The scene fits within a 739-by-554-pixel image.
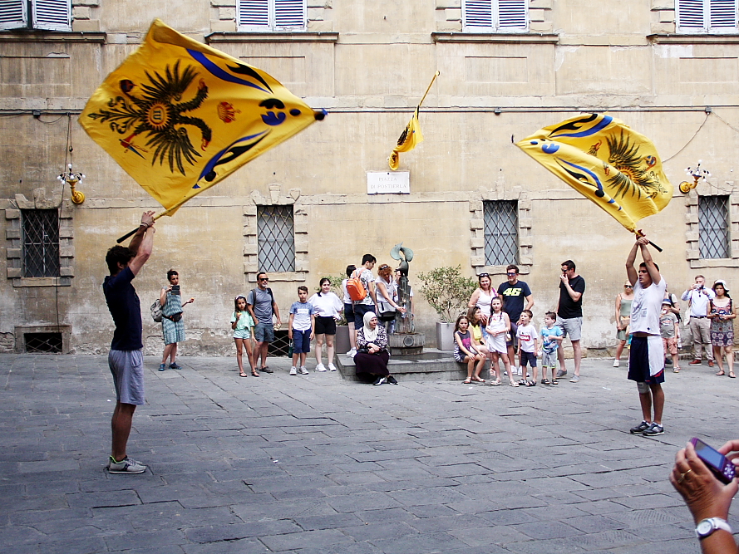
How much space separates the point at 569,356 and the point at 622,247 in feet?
8.42

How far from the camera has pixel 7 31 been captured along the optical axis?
50.3 feet

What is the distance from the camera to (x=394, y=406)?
33.3ft

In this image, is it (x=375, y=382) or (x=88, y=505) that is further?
(x=375, y=382)

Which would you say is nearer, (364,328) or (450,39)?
(364,328)

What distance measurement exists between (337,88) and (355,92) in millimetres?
363

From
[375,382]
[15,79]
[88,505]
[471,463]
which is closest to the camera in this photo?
[88,505]

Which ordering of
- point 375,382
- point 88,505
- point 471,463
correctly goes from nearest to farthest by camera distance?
point 88,505
point 471,463
point 375,382

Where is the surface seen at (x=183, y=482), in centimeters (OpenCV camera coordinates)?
(-149, 164, 637)

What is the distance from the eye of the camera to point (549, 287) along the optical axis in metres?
16.6

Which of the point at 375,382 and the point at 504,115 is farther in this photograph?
the point at 504,115

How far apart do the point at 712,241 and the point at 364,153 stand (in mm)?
7699

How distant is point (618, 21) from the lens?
16700 millimetres

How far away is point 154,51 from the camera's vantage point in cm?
686

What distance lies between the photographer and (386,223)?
1617 centimetres

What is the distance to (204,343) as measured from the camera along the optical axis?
1576cm

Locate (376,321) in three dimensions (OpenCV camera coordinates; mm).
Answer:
(104, 691, 12469)

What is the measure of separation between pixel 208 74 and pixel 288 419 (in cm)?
408

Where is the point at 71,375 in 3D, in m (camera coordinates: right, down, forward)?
(-4.82, 1.59, 12.89)

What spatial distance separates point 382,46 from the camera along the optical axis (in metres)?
16.2

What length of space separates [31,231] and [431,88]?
8500 millimetres

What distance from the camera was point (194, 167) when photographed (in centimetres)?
715

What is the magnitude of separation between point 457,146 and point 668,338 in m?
5.61
